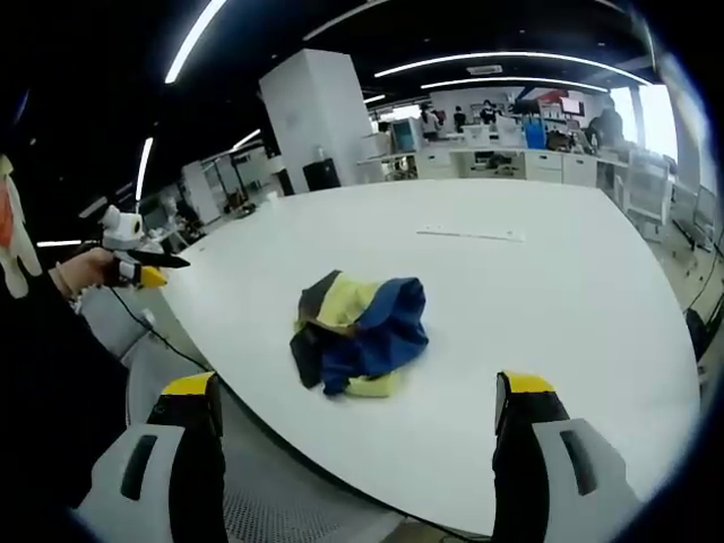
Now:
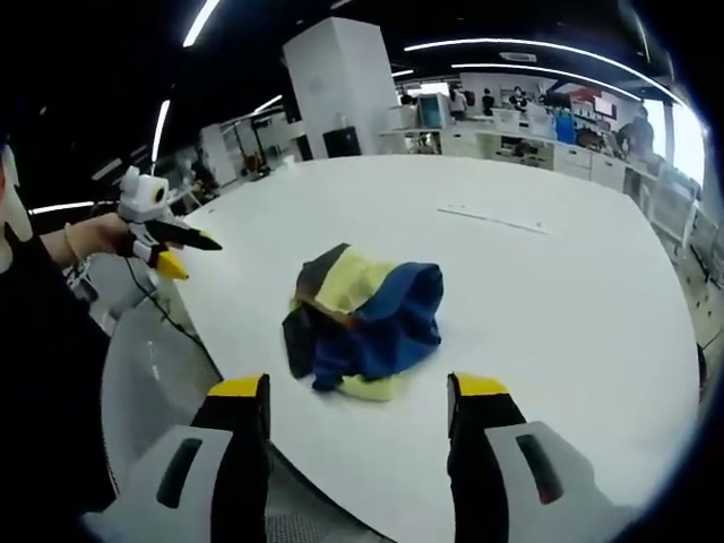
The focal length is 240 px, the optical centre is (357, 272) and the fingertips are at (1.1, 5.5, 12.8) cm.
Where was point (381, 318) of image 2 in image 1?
[374, 326]
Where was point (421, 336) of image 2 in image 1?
[410, 337]
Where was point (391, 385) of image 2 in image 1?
[389, 381]
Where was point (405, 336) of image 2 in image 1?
[396, 339]
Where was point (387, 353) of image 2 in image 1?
[383, 354]
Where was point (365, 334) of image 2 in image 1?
[363, 341]
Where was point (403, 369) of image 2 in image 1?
[399, 366]
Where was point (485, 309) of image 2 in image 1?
[465, 311]
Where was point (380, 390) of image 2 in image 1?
[381, 387]
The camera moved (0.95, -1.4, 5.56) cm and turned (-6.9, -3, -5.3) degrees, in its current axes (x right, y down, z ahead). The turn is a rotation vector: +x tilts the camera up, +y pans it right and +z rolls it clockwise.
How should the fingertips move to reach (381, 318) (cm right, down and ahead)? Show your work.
Same point in image 1: (374, 326)
Lens distortion: small
With the camera's turn undone = (374, 326) rotated by (6.9, 3, 5.3) degrees = (383, 298)
Parallax in y = 298 - 318 = -20 px
Pixels from centre = 298 - 272 = 26 px
Depth = (focal length · move down - pixels from centre · move ahead) / parallax = (240 · (-1.4) - 26 · 5.56) / (-20) = (-336 - 144.56) / (-20) = -480.56 / (-20) = 24.0 cm
Right of the camera = (x - centre x) · depth / focal length = (381 - 357) · 24.0 / 240 = 2.4 cm
Down from the camera = (y - centre y) · depth / focal length = (318 - 272) · 24.0 / 240 = 4.6 cm
Offset = (right, down, depth) - fingertips = (2.4, 4.6, 24.0) - (1.1, 5.5, 12.8) = (1.3, -0.9, 11.2) cm
Would closing now pinch that exact spot? no
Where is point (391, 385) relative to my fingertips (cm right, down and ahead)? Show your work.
Same point in image 1: (389, 381)
Lens distortion: small
With the camera's turn undone = (389, 381) rotated by (6.9, 3, 5.3) degrees = (392, 351)
Parallax in y = 351 - 385 = -34 px
Pixels from centre = 351 - 272 = 79 px
Depth = (focal length · move down - pixels from centre · move ahead) / parallax = (240 · (-1.4) - 79 · 5.56) / (-34) = (-336 - 439.24) / (-34) = -775.24 / (-34) = 22.8 cm
Right of the camera ≈ 3.6 cm
Down from the camera ≈ 11.7 cm
Offset = (right, down, depth) - fingertips = (3.6, 11.7, 22.8) - (1.1, 5.5, 12.8) = (2.5, 6.2, 10.0) cm
Would closing now pinch that exact spot? no
